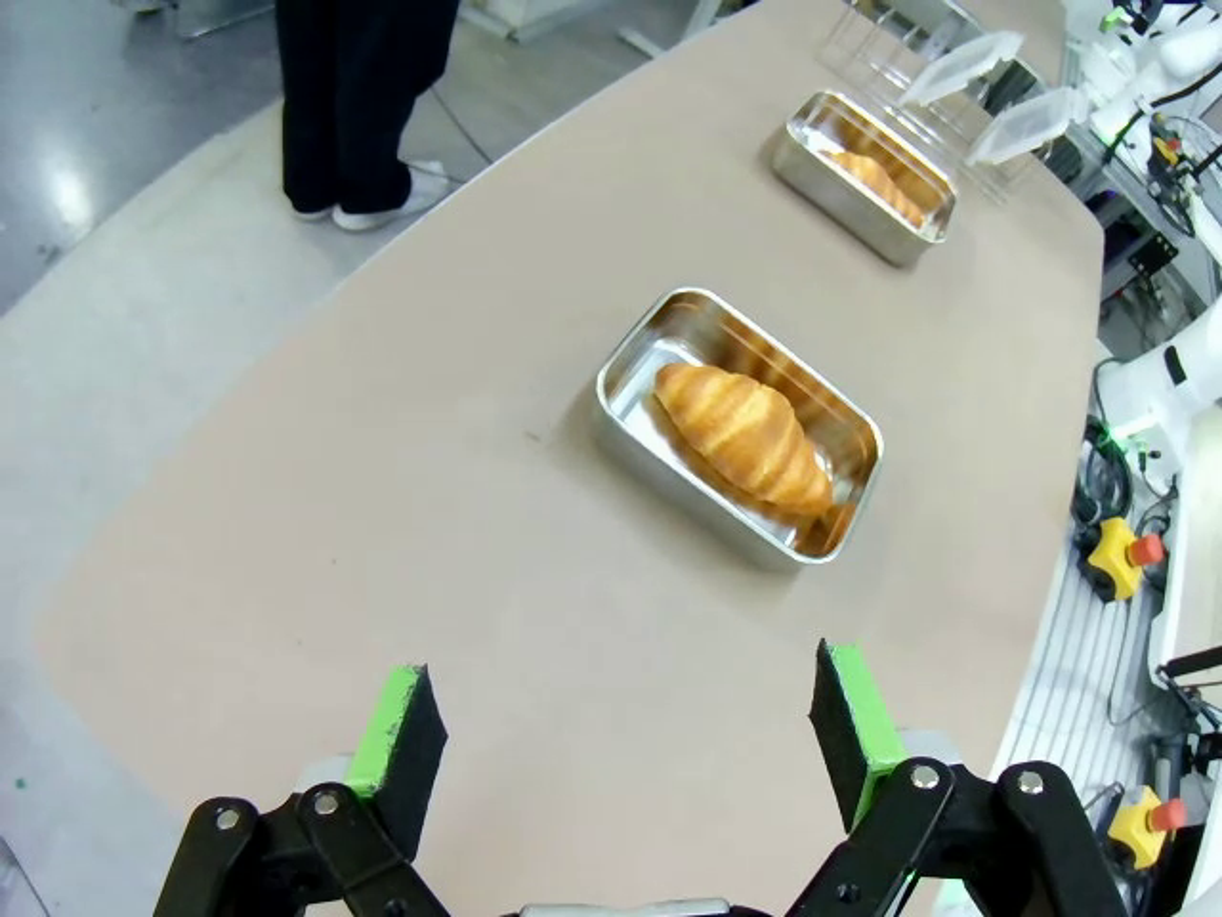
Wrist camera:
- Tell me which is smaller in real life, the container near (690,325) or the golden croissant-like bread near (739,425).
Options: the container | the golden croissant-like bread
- the golden croissant-like bread
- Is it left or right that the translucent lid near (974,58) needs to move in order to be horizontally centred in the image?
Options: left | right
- left
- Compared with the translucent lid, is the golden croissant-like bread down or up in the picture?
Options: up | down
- down
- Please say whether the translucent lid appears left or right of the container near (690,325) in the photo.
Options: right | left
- right
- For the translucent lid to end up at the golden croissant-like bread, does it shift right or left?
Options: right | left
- left
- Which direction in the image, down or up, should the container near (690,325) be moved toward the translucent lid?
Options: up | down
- up
